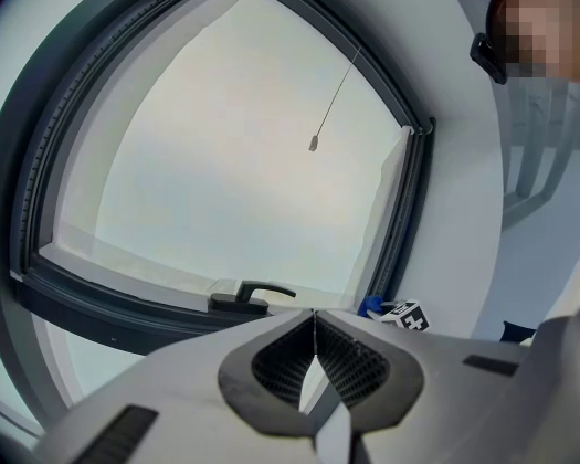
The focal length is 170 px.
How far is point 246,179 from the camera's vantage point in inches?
12.15

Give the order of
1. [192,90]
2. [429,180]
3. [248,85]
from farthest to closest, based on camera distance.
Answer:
[429,180] > [248,85] > [192,90]

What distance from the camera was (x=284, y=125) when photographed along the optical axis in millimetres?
318

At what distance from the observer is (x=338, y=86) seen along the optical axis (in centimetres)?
35.4

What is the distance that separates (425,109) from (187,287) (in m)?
0.972

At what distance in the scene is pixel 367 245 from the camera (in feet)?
1.664

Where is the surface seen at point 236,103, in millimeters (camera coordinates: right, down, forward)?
(-108, -243, 268)

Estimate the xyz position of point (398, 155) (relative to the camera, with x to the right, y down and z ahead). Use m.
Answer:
(0.388, -0.283, 0.496)

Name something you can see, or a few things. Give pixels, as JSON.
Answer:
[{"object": "window handle", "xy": [244, 291]}]

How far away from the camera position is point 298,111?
324 millimetres

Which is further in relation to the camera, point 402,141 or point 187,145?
point 402,141

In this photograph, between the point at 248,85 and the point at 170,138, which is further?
the point at 248,85

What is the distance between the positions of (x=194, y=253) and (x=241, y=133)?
23.8 centimetres

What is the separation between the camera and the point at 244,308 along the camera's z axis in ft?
1.007

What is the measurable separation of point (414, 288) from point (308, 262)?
34.4cm

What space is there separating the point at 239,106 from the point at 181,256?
297mm

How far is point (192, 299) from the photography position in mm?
278

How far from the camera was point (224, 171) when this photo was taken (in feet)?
0.946
